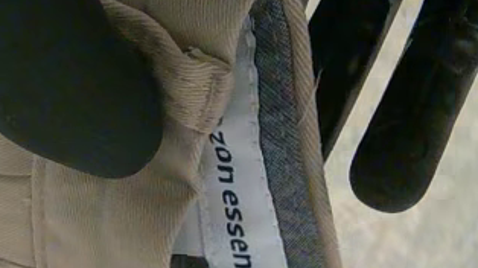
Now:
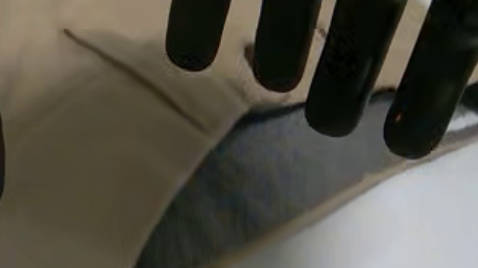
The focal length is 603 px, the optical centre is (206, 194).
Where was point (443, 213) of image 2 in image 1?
out of view
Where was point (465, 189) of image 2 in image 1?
out of view
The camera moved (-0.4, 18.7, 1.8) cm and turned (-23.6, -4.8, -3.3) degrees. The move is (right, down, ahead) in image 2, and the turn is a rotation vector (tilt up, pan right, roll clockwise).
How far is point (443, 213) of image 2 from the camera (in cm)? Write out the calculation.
Same point in image 1: out of view, so can't triangulate
Estimated depth ≈ 33.1 cm
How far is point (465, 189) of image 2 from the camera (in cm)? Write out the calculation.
Same point in image 1: out of view, so can't triangulate
Estimated depth ≈ 36.2 cm
